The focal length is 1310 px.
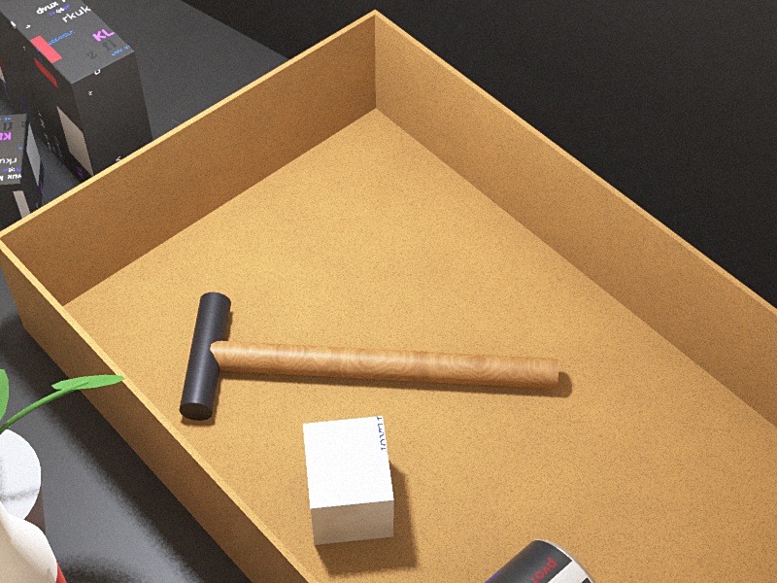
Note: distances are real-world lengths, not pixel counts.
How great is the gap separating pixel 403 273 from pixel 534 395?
16.5 cm

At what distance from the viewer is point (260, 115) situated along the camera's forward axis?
1149 millimetres

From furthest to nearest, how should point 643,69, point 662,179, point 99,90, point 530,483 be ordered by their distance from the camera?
point 662,179 → point 643,69 → point 99,90 → point 530,483

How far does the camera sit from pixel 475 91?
111.7cm

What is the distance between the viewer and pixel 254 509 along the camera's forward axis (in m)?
1.004

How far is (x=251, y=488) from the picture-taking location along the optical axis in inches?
39.96

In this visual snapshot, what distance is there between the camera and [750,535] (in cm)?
99.0

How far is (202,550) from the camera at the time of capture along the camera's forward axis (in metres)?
0.986

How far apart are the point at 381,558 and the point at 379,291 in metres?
0.252

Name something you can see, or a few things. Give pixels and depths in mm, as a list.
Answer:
- box (349,480): 952 mm

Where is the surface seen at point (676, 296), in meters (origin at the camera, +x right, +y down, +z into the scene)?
(0.233, 0.004, 1.056)

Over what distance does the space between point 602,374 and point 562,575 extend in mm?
233

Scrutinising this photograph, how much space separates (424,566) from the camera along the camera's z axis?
0.975m

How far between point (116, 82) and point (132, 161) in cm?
8.0

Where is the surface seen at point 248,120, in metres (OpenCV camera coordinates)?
(-0.122, -0.150, 1.141)

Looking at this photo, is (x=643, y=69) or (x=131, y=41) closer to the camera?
(x=643, y=69)

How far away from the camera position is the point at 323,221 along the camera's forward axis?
118.0cm
